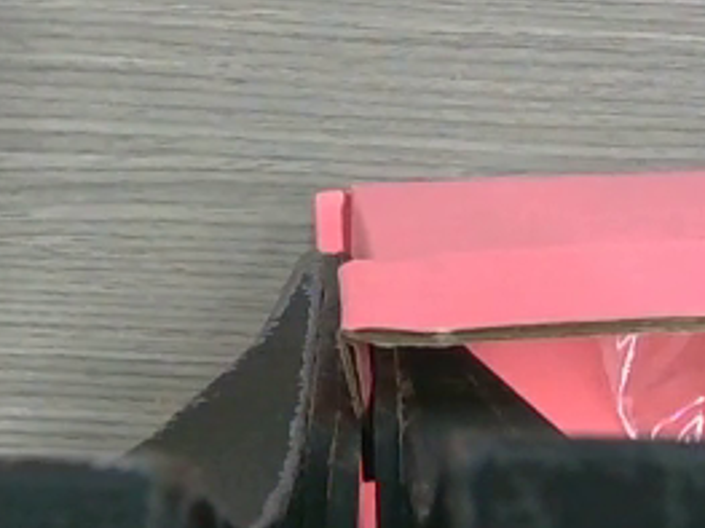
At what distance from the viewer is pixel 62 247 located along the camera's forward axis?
207mm

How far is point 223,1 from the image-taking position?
0.748 ft

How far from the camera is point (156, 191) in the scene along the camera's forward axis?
0.21m

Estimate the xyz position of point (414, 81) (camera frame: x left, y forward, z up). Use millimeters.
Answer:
(-13, 223, 39)

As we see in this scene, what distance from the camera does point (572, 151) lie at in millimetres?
220

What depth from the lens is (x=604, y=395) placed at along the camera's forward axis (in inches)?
7.85

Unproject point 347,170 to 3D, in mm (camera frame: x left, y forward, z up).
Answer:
(1, 215, 19)

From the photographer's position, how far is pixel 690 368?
0.20 m

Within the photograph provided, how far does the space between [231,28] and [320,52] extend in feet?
0.07

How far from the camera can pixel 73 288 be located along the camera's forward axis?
0.670ft

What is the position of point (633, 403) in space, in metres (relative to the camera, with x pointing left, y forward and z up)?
(-0.053, 0.200, -0.026)

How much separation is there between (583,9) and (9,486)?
0.22 metres

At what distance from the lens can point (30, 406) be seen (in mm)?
196

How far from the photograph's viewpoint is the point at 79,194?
211 mm

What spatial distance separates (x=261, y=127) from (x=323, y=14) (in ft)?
0.10

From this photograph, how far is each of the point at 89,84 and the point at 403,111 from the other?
6.6 cm

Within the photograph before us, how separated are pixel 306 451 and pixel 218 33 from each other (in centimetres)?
15.5

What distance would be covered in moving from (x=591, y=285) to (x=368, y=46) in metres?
0.14
